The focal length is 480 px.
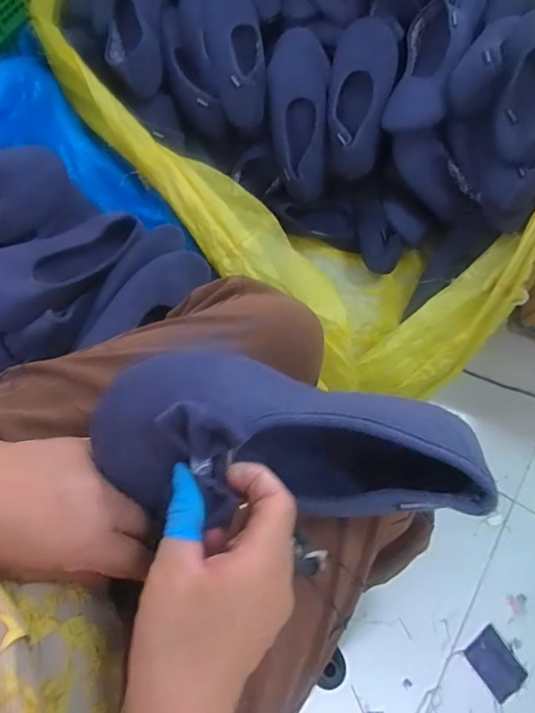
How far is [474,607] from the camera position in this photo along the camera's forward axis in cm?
81.7

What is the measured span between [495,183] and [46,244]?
2.258 ft

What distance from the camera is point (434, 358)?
2.682 ft

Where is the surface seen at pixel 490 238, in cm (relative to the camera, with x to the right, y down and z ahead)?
(37.5, -20.5, 84.1)

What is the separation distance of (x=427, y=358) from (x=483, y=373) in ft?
0.508

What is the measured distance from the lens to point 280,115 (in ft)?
2.726

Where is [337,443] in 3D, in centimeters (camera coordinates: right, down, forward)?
(4.5, 5.6, 33.1)

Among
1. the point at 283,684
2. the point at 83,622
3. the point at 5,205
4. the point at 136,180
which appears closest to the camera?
the point at 83,622

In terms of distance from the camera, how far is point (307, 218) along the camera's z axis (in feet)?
2.945

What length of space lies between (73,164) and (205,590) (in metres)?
0.705

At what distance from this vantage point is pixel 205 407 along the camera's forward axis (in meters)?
0.266

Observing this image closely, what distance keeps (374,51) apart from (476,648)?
963mm

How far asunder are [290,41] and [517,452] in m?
0.809

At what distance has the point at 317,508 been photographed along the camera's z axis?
0.312m

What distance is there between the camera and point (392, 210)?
89.5 cm

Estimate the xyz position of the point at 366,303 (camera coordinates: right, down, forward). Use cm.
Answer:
(18.4, -10.6, 93.2)

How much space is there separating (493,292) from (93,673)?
731 mm

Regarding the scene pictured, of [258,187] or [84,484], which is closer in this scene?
[84,484]

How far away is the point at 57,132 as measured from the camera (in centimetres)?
72.5

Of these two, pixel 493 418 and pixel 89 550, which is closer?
pixel 89 550

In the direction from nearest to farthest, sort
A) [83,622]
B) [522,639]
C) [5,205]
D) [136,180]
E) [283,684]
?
[83,622] < [283,684] < [5,205] < [136,180] < [522,639]

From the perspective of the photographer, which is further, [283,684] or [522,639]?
[522,639]

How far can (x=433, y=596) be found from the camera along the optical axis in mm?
815
